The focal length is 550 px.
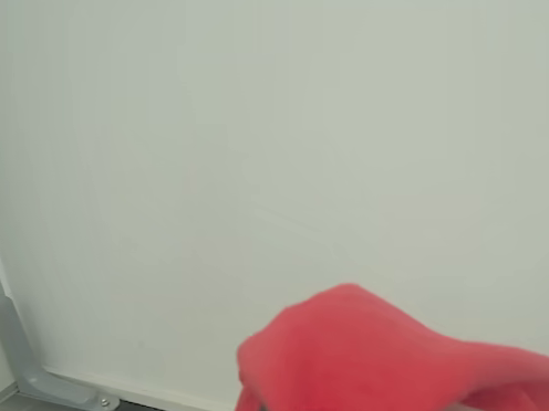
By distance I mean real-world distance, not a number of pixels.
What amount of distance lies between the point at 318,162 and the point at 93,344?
55.9cm

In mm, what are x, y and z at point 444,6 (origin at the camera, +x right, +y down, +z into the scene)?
(163, -191, 541)

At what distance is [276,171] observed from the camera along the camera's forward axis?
68.4 centimetres

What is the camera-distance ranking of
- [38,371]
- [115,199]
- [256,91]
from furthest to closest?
1. [38,371]
2. [115,199]
3. [256,91]

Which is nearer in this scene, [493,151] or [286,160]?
[493,151]

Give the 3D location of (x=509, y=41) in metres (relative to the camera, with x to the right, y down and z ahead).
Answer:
(0.222, -0.156, 0.523)

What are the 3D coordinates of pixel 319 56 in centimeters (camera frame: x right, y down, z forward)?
(4.8, -15.9, 61.2)

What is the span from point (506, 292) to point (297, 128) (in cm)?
30.8

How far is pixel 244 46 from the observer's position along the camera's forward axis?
2.125 ft

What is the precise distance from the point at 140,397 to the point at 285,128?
1.857 feet

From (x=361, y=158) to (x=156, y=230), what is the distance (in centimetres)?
33.2

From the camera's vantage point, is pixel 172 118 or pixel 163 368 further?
pixel 163 368

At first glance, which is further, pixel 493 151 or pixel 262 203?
pixel 262 203

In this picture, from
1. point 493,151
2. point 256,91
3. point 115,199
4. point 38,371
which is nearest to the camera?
point 493,151

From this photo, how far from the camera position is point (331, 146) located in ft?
2.102

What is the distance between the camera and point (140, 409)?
94.9cm

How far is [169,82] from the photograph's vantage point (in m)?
0.708

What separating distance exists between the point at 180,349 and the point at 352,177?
0.425 m

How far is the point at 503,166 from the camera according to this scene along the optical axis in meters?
0.562

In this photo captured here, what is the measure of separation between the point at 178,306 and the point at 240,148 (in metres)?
0.286

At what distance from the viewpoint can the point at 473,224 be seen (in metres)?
0.596

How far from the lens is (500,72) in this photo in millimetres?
535

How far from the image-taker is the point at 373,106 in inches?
23.78
